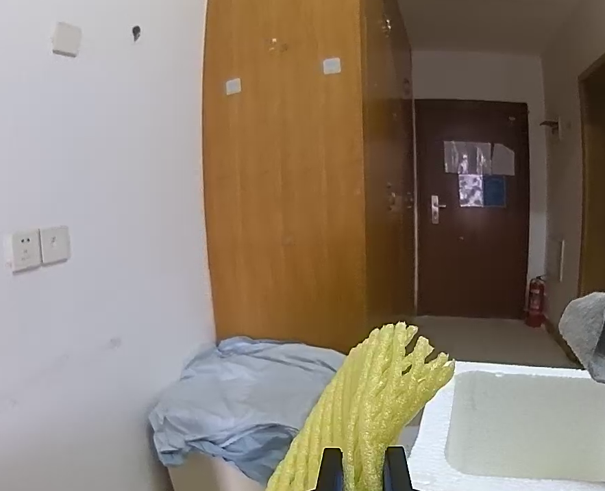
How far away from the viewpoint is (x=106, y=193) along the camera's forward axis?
106.7cm

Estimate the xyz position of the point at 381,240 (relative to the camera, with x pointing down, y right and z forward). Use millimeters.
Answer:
(-24, 330, 1755)

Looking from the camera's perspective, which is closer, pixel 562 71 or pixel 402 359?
pixel 402 359

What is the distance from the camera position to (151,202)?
1.257 meters

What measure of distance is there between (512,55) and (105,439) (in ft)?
13.591

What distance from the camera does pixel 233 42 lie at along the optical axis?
146.0cm

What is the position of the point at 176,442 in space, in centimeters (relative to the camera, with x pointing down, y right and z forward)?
(52.5, -37.0, 105.2)

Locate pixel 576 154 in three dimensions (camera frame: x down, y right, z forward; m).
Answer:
(-0.763, 1.867, 2.500)

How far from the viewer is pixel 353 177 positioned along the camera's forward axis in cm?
137.2

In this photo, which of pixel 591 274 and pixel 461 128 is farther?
pixel 461 128

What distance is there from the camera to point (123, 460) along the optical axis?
1011 mm

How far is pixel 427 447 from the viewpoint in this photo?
0.195 metres

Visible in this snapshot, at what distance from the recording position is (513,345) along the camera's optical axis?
2.832 m

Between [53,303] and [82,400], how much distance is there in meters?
0.257

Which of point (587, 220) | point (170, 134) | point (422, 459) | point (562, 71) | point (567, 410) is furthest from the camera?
point (562, 71)

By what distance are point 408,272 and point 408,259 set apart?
97 mm

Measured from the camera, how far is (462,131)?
140.56 inches

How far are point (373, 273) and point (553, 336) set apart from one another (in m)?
2.291

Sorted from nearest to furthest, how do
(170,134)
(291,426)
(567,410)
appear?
(567,410) → (291,426) → (170,134)

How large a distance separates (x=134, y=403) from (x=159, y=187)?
2.160 ft

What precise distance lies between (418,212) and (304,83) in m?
2.593

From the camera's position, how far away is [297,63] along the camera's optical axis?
139.4 centimetres

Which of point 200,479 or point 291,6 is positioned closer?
point 200,479
